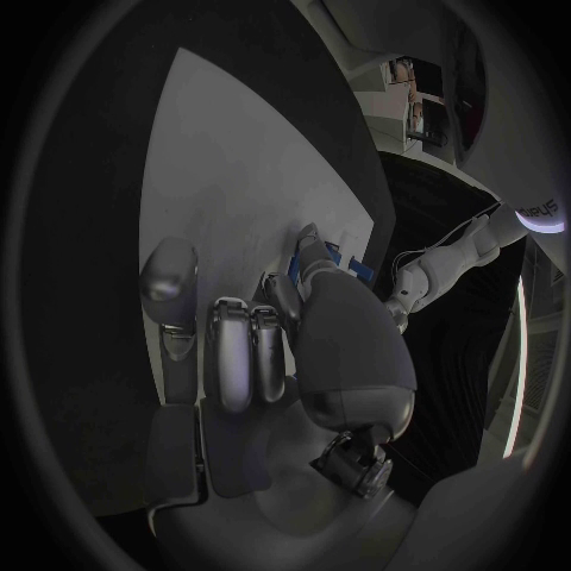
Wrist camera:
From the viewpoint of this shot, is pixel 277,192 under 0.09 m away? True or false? False.
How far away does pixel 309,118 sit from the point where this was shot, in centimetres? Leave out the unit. 11.3
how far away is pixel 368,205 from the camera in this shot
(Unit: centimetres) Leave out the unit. 26.8
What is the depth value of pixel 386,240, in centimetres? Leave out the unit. 51.9
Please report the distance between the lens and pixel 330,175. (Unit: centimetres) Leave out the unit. 15.8
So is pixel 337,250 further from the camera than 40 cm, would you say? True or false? False.
